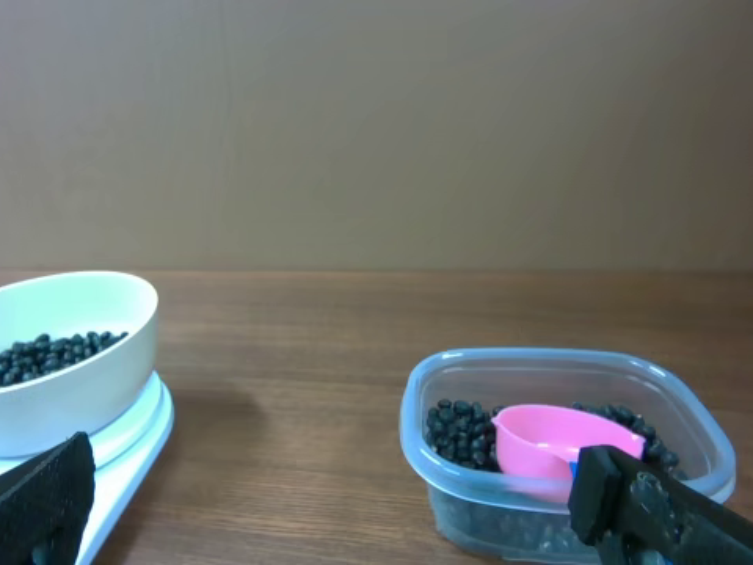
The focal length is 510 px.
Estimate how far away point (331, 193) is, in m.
0.608
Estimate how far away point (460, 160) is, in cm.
56.9
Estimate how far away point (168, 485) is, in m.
0.341
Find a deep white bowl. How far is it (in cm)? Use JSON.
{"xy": [13, 421], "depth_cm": 28.6}
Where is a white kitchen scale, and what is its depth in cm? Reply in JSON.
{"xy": [129, 441], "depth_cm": 33.4}
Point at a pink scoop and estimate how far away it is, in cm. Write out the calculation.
Position in the image: (543, 432)
Edge pixels: (497, 439), (642, 446)
Size in pixels = √((642 − 497)² + (446 − 439)²) = 145 px
Physical size ≈ 7.9 cm
Distance = focal length × physical size ÷ size in pixels = 510 × 7.9 ÷ 145 = 27.8 cm
